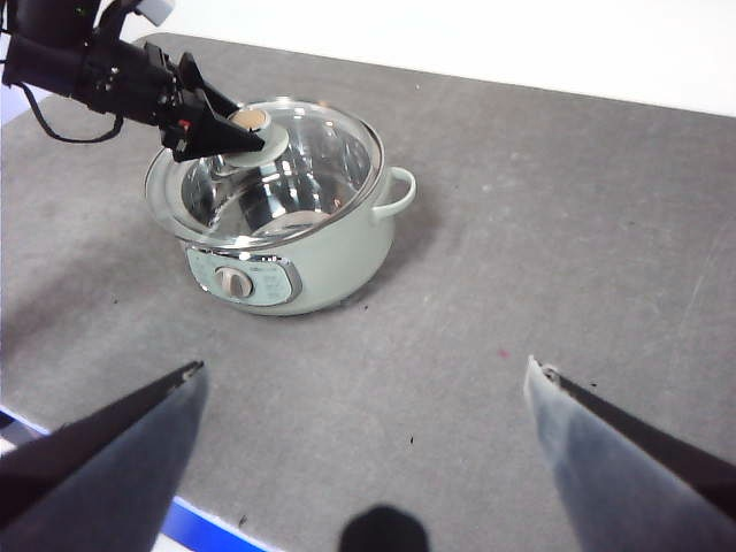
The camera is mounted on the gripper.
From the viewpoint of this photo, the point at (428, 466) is 18.2 inches away.
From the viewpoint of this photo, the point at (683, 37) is 28.2 inches away.
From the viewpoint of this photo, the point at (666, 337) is 20.8 inches away.
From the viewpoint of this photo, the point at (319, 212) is 25.7 inches away.
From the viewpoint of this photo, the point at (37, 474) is 2.9 inches away.
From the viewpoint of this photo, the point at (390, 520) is 17.1 inches away.
